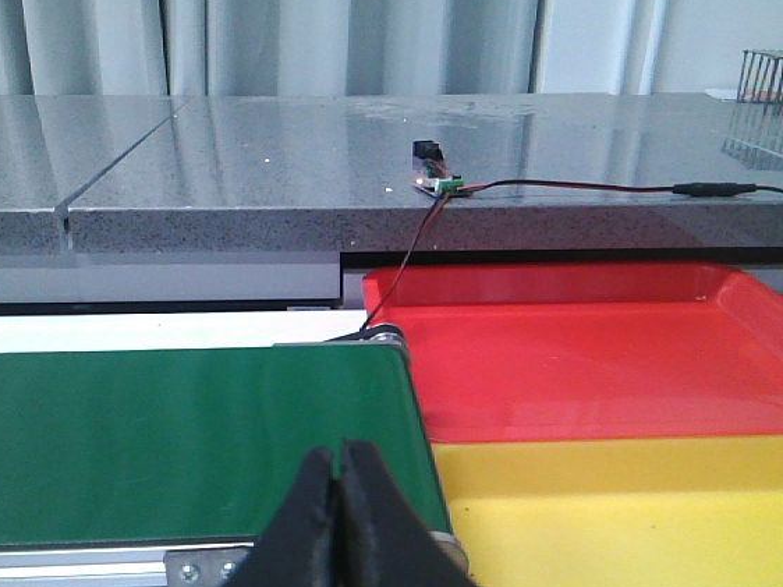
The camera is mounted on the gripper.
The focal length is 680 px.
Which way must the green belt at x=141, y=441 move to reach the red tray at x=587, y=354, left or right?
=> right
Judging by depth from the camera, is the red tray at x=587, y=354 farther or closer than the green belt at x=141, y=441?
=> farther
